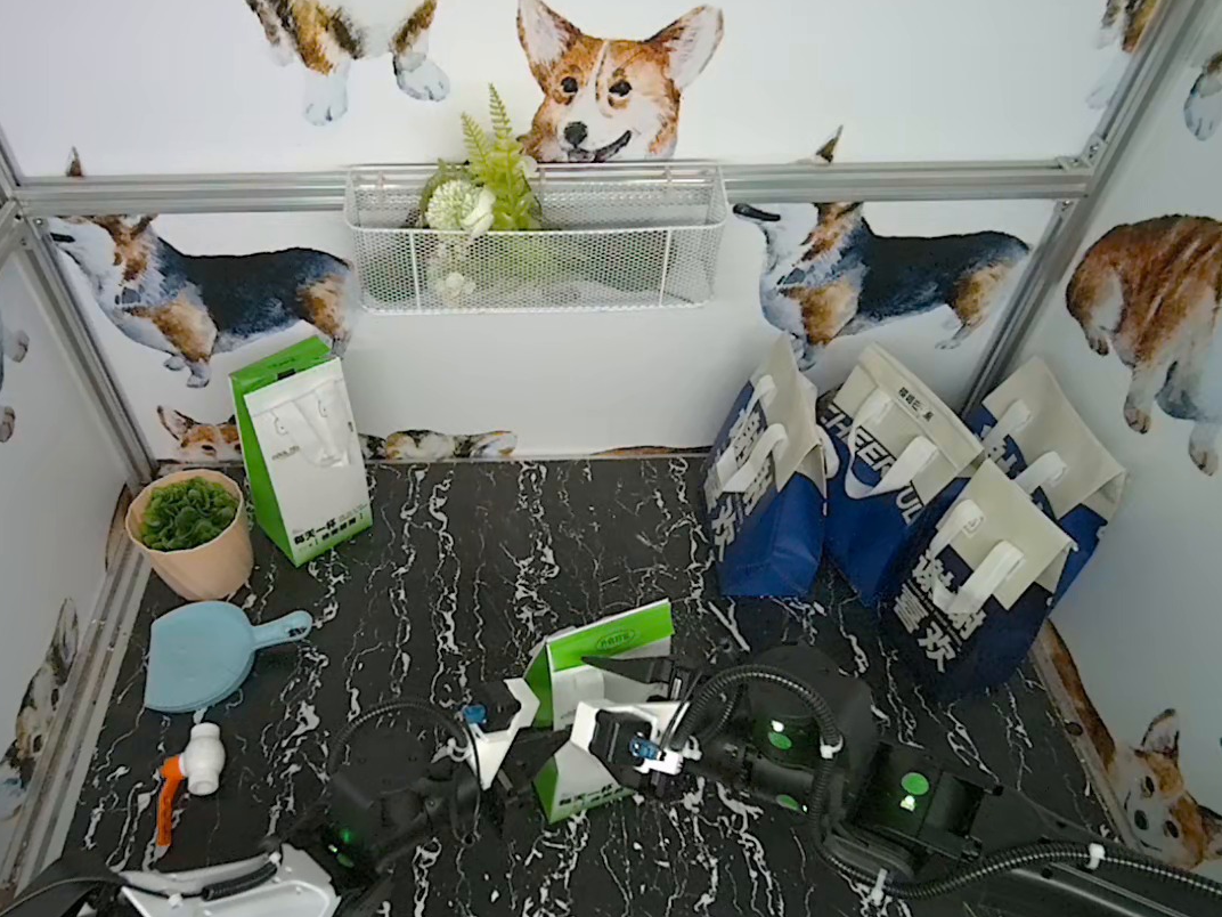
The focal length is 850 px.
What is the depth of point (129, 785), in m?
0.933
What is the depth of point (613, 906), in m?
0.845
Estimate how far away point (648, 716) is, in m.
0.570
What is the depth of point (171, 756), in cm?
93.9
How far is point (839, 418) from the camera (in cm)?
104.9
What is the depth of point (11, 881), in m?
0.912
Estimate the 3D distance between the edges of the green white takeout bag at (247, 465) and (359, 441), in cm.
13.4
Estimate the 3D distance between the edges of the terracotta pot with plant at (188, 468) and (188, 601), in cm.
16.8
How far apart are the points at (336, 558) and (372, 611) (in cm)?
10.0
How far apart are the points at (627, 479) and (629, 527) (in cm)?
9.0
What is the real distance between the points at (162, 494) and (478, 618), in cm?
42.1
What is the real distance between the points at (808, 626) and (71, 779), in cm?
88.6
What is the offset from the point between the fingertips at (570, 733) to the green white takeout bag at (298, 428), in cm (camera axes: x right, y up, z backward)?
-29.9, 30.5, -18.3
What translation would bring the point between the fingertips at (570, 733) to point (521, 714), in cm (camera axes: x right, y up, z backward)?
-4.6, 3.9, 10.2
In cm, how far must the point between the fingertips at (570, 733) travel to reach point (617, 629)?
11.9
